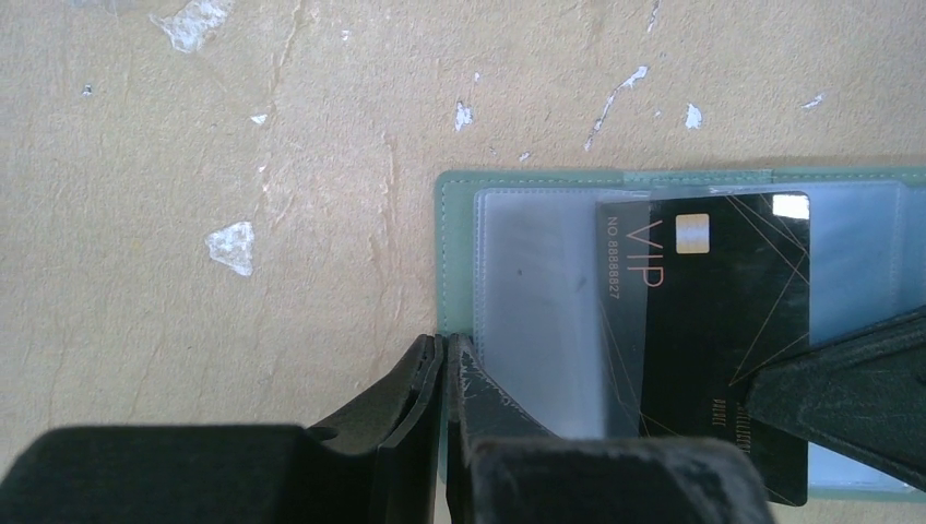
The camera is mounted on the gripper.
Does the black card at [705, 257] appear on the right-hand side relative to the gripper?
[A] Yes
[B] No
A
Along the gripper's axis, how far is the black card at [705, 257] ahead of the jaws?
0.5 in
